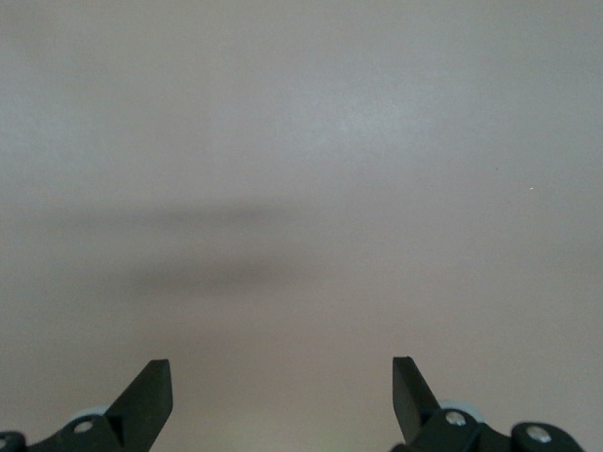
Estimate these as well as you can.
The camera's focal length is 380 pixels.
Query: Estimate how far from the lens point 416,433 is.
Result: 4.6 in
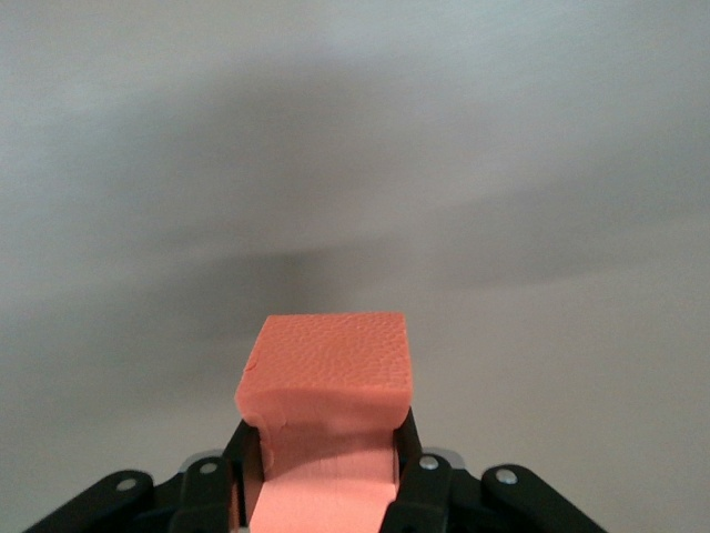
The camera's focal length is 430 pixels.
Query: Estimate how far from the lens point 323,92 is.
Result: 10.4 in
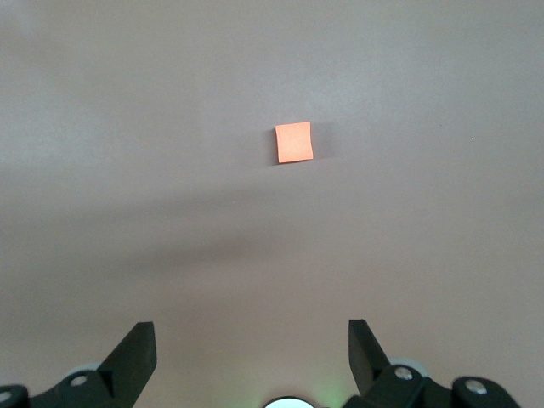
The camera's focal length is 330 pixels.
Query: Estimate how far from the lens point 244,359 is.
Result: 27.8 in
